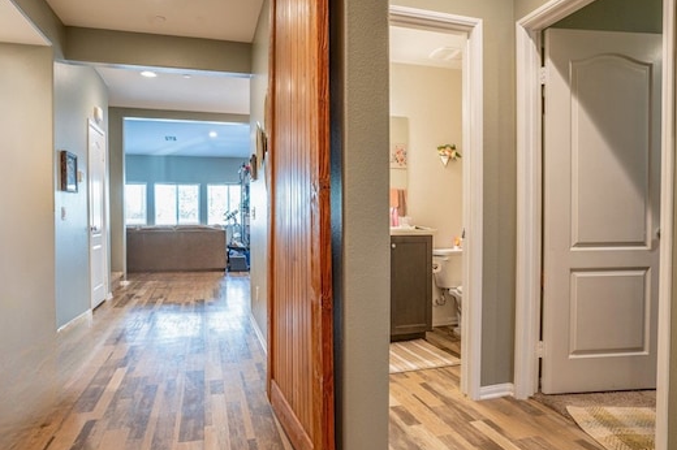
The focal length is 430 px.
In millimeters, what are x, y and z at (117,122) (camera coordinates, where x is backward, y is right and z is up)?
(-6649, -3424, 1581)

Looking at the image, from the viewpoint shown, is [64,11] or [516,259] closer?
[516,259]

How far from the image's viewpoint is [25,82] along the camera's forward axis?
350cm

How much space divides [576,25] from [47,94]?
394 cm

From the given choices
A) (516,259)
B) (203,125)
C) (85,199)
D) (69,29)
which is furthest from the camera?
(203,125)

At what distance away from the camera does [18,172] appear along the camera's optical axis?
11.2 ft

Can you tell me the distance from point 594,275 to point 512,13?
1569 millimetres

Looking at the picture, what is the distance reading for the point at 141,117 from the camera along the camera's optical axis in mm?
6799

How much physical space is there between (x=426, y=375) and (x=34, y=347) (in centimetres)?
296

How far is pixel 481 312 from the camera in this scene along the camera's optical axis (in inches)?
95.8

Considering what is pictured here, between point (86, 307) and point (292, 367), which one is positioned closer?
point (292, 367)

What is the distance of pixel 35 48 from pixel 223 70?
1542 millimetres

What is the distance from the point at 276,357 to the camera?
226 centimetres

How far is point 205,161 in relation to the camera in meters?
12.3

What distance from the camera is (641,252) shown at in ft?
8.25

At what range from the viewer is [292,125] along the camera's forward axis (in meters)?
1.87

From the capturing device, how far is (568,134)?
2.45 m

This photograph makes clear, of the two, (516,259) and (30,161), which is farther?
(30,161)

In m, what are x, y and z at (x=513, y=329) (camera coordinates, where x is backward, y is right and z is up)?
(-2.49, 1.01, -0.61)

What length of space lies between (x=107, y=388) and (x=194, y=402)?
622mm

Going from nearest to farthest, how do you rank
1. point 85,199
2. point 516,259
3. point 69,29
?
point 516,259 < point 69,29 < point 85,199

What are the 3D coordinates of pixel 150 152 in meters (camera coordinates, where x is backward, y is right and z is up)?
(-11.55, -5.07, 1.94)

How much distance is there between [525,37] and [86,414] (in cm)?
313
